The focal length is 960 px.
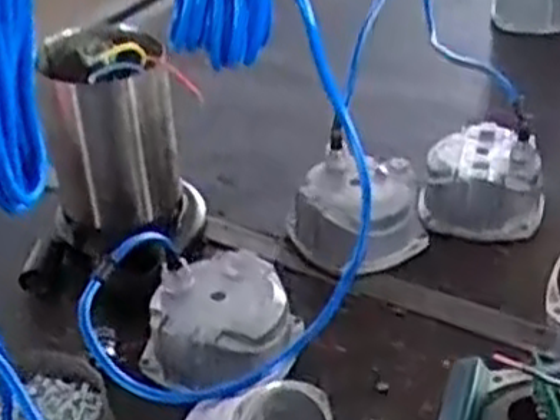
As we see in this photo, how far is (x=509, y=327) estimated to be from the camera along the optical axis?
88.1 cm

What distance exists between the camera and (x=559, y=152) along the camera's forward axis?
4.046ft

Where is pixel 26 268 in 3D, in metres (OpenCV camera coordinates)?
(-0.253, 0.060, 0.985)

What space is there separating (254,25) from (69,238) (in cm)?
39.5

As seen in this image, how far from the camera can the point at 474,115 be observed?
129.2 centimetres

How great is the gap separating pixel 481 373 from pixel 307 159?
82.3 cm

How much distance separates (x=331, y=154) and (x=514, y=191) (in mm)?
198

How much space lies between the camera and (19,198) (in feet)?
1.903

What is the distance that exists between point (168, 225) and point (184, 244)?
28mm

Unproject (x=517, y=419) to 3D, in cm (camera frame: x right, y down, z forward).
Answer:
(12.2, 10.7, 48.1)

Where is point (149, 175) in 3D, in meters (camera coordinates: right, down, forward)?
(-0.133, -0.035, 1.007)

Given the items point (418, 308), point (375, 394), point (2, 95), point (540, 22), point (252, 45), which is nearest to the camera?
point (2, 95)

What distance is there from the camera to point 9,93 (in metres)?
0.540

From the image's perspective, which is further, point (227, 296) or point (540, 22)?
point (540, 22)

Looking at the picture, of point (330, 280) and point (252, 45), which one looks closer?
point (252, 45)

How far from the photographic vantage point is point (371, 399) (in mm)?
829

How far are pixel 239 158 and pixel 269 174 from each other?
0.044 metres

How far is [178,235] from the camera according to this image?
1033 millimetres

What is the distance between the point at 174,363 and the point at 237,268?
0.344ft

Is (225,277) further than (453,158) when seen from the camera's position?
No

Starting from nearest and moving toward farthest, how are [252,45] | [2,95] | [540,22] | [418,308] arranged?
1. [2,95]
2. [252,45]
3. [418,308]
4. [540,22]

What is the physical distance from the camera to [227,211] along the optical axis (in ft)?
3.688

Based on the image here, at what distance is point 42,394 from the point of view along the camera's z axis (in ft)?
2.789
